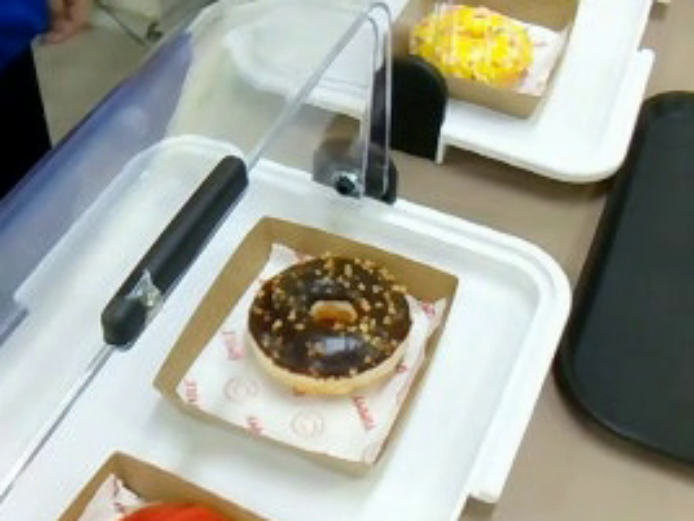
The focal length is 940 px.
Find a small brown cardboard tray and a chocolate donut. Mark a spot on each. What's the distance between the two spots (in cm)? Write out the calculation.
Small brown cardboard tray: at (154, 483), depth: about 46.8 cm
Chocolate donut: at (332, 314), depth: about 53.6 cm
Offset in the image plane: about 12.8 cm
Depth offset = 53.6 - 46.8 = 6.8 cm
Distance = sqrt(offset in the image plane^2 + depth offset^2) = sqrt(12.8^2 + 6.8^2) = 14.5 cm
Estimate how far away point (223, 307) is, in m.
0.557
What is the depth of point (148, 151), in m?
0.412
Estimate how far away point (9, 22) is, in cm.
80.0
